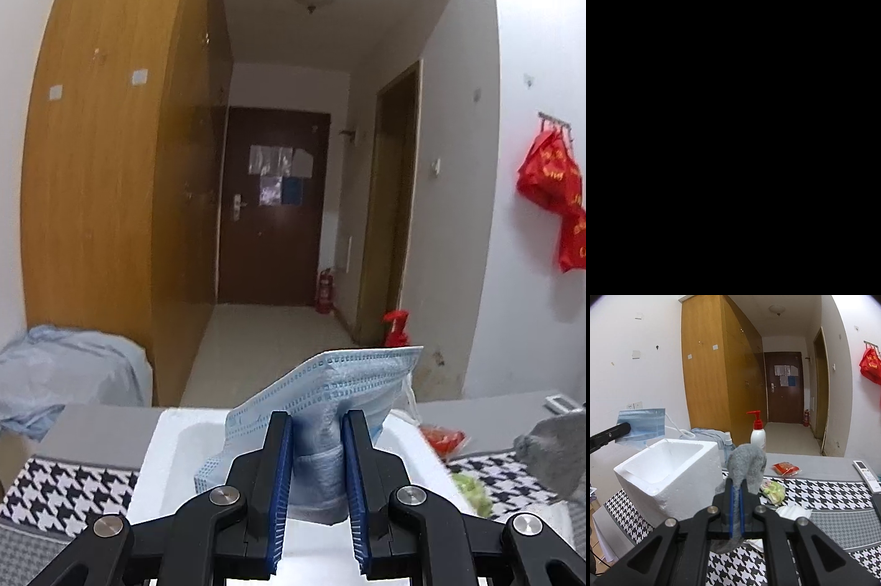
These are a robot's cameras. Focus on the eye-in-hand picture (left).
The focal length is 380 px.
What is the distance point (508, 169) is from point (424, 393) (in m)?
1.17

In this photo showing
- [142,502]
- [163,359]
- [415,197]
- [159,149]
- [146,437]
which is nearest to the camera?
[142,502]

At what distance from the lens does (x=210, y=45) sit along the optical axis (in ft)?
6.50

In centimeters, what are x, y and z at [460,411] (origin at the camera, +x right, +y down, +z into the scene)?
(28.3, 19.8, 58.1)

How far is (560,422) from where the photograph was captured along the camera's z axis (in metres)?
0.20

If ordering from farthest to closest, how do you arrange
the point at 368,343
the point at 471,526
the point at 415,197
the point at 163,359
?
1. the point at 368,343
2. the point at 415,197
3. the point at 163,359
4. the point at 471,526

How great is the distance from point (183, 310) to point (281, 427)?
210.1 centimetres

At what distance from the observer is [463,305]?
5.047 ft

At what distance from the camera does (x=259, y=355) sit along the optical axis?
275.0cm

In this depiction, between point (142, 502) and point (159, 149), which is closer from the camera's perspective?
point (142, 502)

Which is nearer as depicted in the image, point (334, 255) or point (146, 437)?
point (146, 437)

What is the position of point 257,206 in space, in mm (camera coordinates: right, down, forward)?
(-363, -890, 3855)

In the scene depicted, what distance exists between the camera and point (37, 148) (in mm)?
1195

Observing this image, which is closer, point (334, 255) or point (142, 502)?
point (142, 502)

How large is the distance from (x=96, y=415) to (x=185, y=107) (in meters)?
1.59

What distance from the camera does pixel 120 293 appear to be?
136.7cm

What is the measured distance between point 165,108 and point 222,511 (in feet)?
5.03

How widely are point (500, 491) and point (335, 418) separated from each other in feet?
1.38

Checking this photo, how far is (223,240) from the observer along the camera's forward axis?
12.770ft

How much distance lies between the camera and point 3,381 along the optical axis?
3.210 ft

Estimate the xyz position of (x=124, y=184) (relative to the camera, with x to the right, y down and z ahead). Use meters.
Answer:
(-0.621, -0.406, 1.279)

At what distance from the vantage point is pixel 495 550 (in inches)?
2.15

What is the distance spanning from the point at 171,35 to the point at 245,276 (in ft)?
9.67
